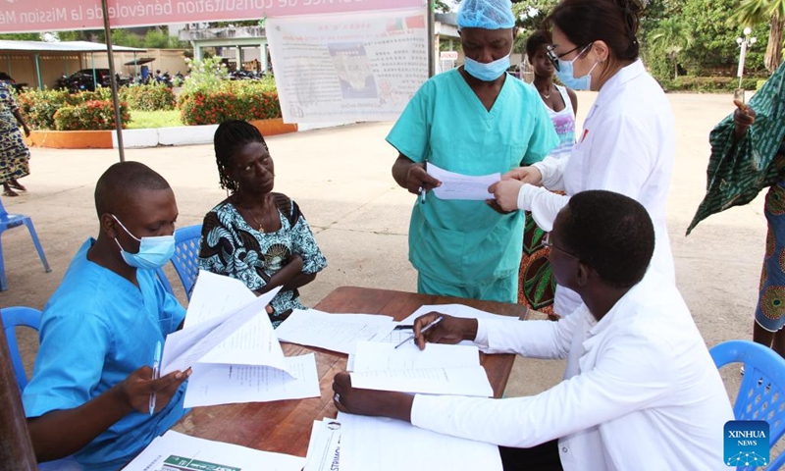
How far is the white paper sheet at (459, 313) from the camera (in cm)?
188.0
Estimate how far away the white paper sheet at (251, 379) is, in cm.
144.6
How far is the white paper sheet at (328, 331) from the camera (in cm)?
177.9
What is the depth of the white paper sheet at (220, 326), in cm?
122.9
